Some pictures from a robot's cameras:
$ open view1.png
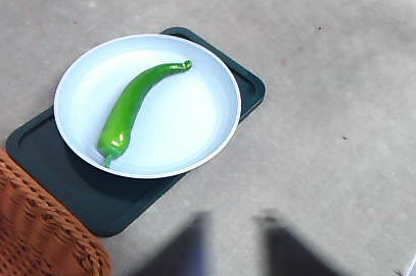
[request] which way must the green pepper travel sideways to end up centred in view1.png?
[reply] right
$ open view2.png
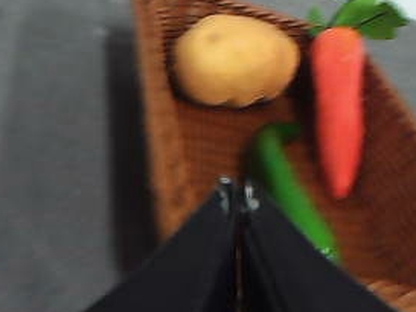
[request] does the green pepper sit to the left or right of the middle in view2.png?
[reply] right
